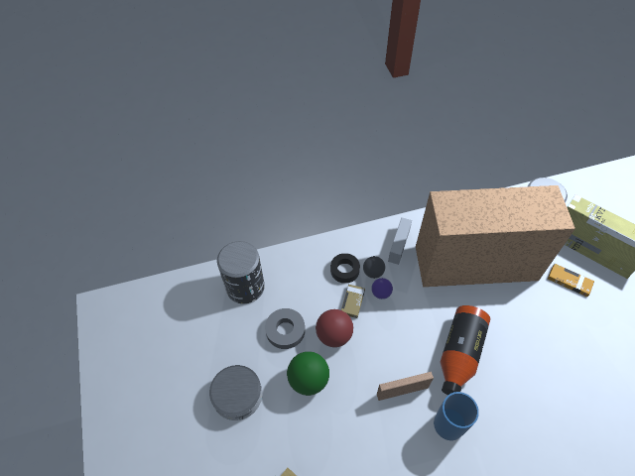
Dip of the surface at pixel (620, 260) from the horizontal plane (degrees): 90
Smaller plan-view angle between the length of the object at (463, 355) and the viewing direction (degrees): 24
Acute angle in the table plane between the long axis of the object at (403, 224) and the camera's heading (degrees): 21
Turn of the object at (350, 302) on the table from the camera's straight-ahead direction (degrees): 17
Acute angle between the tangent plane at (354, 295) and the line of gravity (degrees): 90
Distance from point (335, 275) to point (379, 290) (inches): 3.6
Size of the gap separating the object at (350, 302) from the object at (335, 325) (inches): 0.6
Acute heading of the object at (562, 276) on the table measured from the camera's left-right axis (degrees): 31
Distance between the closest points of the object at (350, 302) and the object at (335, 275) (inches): 0.3
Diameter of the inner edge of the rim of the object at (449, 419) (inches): 1.9
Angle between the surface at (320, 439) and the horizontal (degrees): 0
